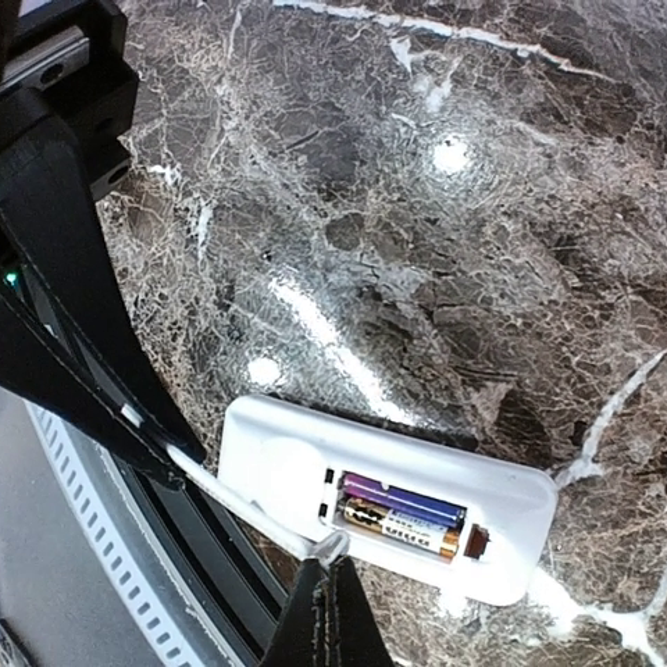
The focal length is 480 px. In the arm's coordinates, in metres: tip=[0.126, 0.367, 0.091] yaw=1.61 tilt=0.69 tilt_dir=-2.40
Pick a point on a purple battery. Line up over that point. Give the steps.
Purple battery: pixel (441, 513)
Spot straight below the gripper: (416, 501)
Gap right in the picture ~ 0.009 m
Gap up in the picture ~ -0.003 m
Picture right, in the arm's axes = (cos(yaw), sin(yaw)) = (cos(1.61), sin(1.61)) = (-0.039, 0.999)
Picture up, in the arm's axes = (-sin(yaw), cos(yaw)) = (-0.999, -0.039)
Move = gap right * picture right + gap up * picture up = 0.009 * (-0.039, 0.999) + (-0.003) * (-0.999, -0.039) = (0.003, 0.009) m
Goal = tip + move = (0.126, 0.367) + (0.003, 0.009) = (0.129, 0.376) m
Distance to move = sqrt(0.003**2 + 0.009**2) = 0.009 m
Lined up before the move (within 0.02 m)? 0.009 < 0.02, so yes
